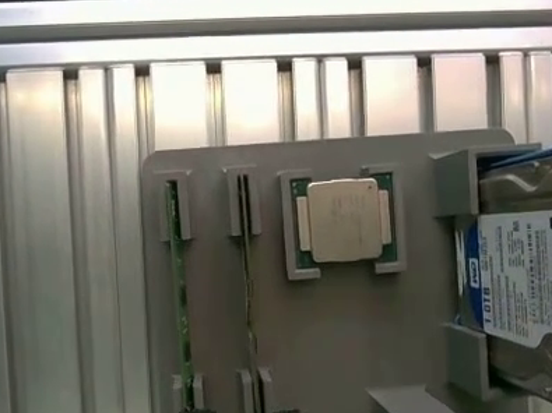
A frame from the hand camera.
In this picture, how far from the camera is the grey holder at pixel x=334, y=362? roughly 12.0 in
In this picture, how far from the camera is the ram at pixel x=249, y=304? roughly 11.3 in
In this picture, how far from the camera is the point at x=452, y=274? roughly 12.5 in
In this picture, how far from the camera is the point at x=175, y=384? roughly 11.0 in
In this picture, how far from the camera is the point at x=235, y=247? roughly 11.9 in
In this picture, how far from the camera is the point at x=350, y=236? roughly 11.7 in
